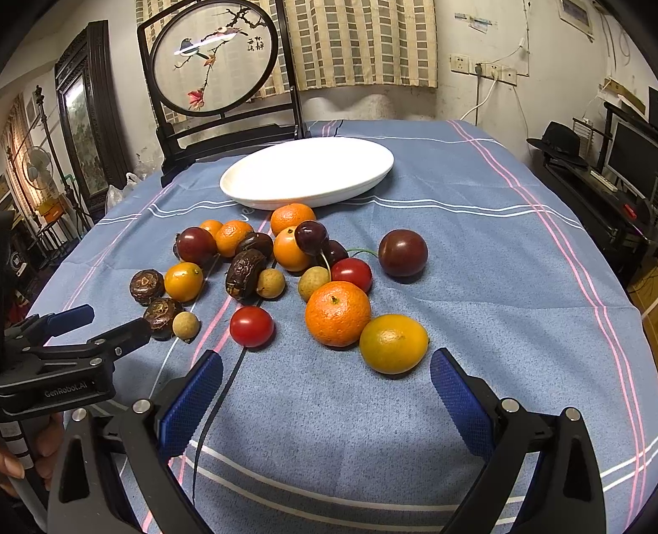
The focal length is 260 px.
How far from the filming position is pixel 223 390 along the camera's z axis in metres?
0.150

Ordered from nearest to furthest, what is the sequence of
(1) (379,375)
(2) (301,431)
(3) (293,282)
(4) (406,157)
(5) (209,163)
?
(2) (301,431) → (1) (379,375) → (3) (293,282) → (4) (406,157) → (5) (209,163)

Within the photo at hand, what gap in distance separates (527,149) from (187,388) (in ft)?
4.905

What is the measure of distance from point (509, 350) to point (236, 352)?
19.8cm

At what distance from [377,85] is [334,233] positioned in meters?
1.042

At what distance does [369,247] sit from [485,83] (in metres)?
1.198

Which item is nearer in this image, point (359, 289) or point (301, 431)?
point (301, 431)

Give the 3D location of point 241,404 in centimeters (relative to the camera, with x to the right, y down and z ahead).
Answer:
(-5.6, 8.7, 14.2)

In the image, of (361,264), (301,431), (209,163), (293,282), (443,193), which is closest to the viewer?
(301,431)

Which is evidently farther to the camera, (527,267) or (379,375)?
(527,267)

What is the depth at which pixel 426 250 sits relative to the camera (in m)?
0.194

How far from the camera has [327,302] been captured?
16.1cm

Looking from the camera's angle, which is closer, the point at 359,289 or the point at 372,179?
the point at 359,289

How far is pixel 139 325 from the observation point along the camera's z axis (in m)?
0.133

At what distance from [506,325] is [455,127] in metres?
0.617

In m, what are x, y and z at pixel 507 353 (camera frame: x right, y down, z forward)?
(0.125, 0.059, 0.141)

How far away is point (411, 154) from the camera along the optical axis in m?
0.427

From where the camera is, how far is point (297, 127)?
0.466m

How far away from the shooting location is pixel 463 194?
0.306 m

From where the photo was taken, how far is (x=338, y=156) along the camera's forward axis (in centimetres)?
42.3

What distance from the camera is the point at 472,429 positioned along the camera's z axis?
0.065 meters

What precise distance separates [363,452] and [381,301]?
11.1 cm

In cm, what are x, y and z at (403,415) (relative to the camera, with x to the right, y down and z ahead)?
(4.4, 8.6, 12.8)
